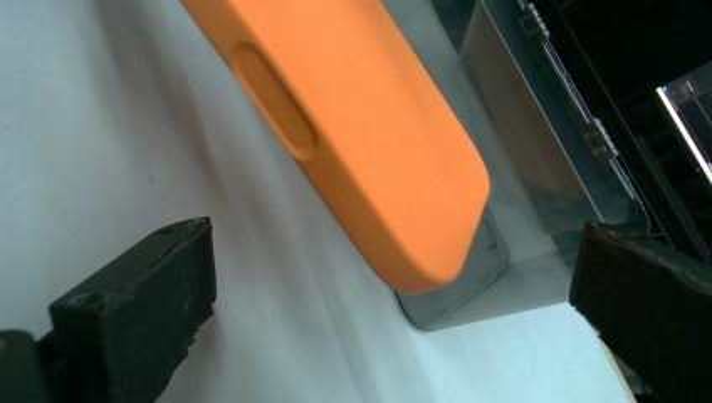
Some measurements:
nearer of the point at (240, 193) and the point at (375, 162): point at (375, 162)
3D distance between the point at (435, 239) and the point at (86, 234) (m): 0.10
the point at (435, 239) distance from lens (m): 0.08
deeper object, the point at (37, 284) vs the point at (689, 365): point at (37, 284)
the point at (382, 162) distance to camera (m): 0.08
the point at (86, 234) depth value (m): 0.11
